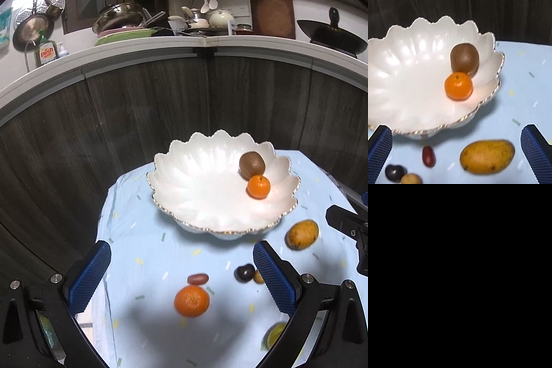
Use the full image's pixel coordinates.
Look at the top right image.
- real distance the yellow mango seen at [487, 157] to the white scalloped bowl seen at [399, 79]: 23.9 centimetres
